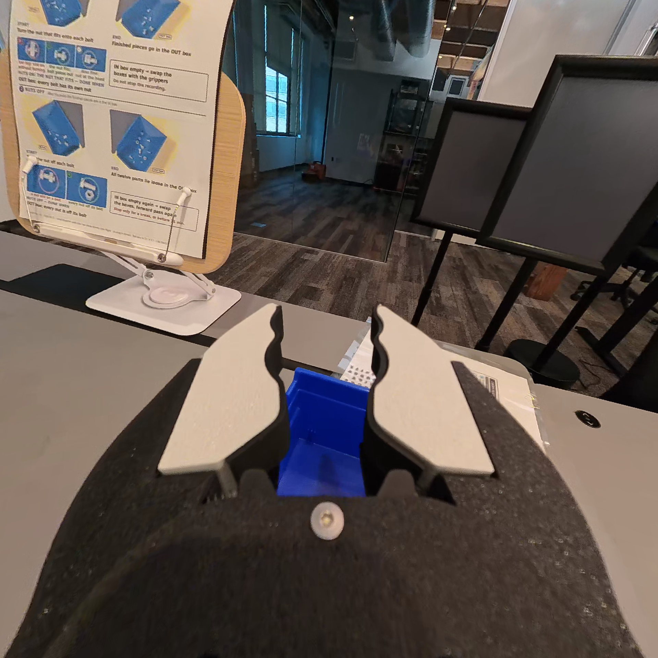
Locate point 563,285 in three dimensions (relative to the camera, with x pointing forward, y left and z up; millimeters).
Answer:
(2843, -2412, 446)

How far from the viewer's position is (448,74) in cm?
384.6

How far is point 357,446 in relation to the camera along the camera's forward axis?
308 mm

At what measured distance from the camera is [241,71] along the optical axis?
4712 mm

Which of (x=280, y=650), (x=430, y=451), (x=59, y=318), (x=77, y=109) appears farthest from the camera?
(x=59, y=318)

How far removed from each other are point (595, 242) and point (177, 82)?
71.6 cm

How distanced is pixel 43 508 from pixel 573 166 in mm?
859

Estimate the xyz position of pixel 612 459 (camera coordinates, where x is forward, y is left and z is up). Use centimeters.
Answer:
(40.1, -41.2, -18.9)

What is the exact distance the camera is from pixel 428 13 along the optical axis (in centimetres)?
401.0

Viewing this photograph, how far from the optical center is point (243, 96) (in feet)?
13.97

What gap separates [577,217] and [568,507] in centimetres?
67.1

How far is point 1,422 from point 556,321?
288.6cm

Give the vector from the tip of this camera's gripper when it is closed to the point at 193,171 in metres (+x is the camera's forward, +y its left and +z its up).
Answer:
(0.199, 0.167, 0.185)

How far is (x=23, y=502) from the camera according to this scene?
24.6 centimetres

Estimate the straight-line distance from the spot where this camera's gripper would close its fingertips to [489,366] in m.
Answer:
0.45

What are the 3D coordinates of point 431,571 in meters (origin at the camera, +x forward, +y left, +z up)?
(0.043, -0.016, -0.038)

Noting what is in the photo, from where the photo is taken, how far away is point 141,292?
52.7cm

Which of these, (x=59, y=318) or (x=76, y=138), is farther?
(x=59, y=318)

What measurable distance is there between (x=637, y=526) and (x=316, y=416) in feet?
1.33

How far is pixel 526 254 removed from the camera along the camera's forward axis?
57.7 cm

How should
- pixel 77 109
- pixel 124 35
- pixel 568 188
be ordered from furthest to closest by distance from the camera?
pixel 568 188, pixel 77 109, pixel 124 35

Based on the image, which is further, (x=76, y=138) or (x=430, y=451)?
(x=76, y=138)

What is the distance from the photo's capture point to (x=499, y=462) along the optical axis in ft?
0.20

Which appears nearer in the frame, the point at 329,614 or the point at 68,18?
the point at 329,614

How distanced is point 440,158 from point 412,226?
3.62m

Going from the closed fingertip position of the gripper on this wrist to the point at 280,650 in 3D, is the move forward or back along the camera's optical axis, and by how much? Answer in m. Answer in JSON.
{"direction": "back", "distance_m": 0.107}

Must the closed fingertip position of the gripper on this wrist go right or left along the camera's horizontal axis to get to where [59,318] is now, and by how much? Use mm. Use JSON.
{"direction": "left", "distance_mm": 433}
